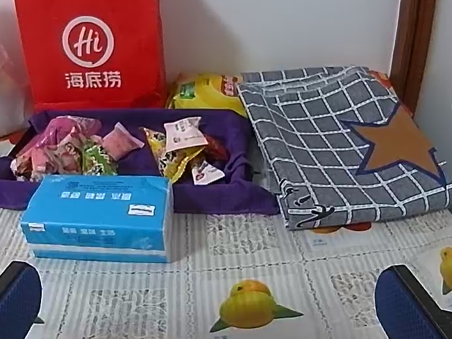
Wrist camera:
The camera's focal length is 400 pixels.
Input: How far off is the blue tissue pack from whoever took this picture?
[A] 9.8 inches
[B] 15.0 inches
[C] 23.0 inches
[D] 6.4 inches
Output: B
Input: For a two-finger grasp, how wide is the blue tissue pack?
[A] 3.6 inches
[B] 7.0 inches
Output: A
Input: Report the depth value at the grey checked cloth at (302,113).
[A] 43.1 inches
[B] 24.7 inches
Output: B
